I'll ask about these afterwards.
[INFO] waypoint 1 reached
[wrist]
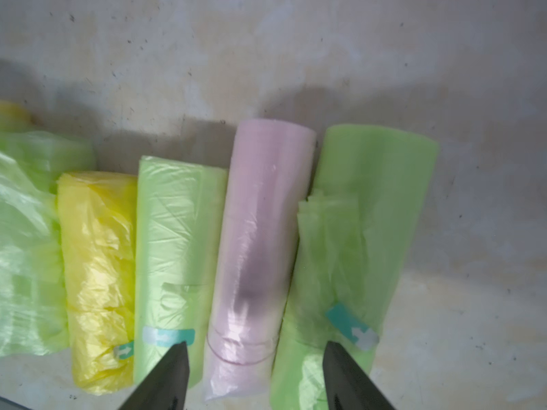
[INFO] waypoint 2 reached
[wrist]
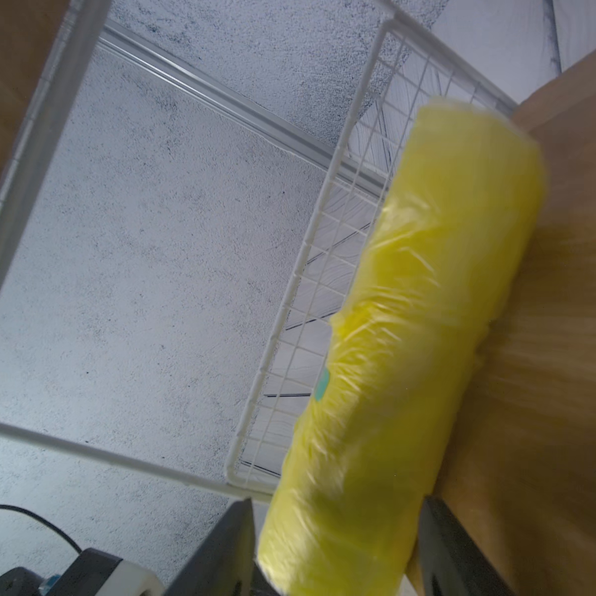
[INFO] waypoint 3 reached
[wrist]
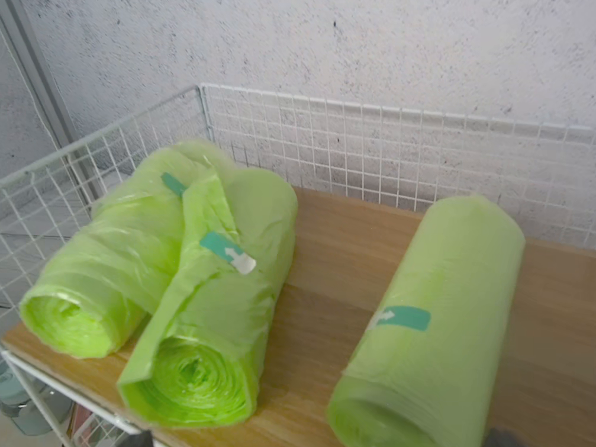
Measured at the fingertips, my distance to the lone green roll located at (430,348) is 2.5 in.
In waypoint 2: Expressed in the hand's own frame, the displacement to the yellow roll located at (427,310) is 1.0 in right, 1.8 in up and 1.1 in forward.
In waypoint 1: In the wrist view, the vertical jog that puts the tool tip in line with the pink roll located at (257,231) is 1.3 in up.
